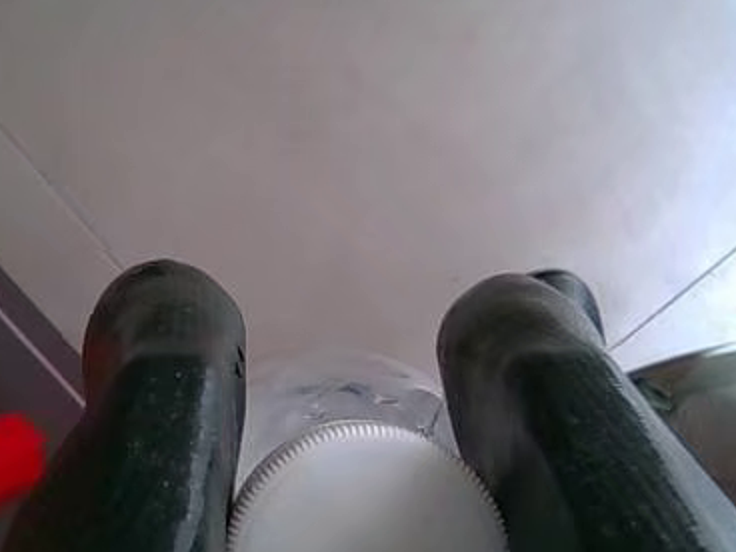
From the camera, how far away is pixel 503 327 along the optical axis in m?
0.088

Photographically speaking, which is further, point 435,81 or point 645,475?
point 435,81

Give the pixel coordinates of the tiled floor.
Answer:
(409, 61)

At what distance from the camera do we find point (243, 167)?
66.0 cm

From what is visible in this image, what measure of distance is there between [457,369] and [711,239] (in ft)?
1.952

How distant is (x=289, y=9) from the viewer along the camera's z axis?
64.1cm

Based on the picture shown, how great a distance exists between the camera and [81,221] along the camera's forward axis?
0.680 meters

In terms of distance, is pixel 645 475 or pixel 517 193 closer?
pixel 645 475

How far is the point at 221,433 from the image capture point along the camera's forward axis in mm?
69

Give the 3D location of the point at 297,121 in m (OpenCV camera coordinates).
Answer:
(-0.057, -0.124, 0.651)

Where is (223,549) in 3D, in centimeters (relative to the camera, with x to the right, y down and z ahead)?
(-1.2, 2.2, 6.6)

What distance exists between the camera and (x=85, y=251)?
682 mm

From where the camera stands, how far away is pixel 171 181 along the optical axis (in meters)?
0.669

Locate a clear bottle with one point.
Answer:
[337,393]

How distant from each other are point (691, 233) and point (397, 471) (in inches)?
24.14

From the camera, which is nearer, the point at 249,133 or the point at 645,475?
the point at 645,475

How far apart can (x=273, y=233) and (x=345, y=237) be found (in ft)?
0.194

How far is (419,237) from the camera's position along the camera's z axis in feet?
2.138

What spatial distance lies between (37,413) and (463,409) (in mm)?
679
